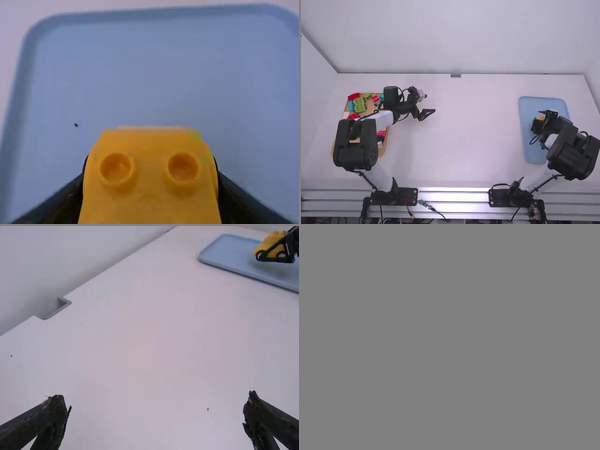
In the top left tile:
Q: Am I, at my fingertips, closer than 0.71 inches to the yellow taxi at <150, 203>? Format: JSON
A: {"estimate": false}
